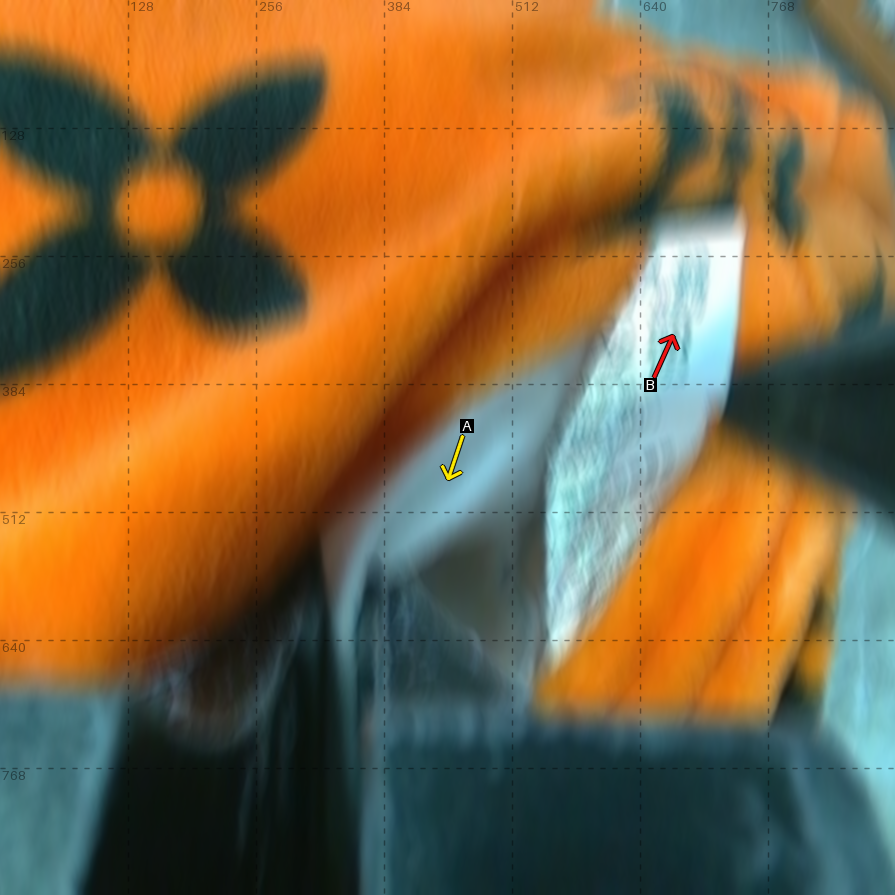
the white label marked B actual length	6.7 cm
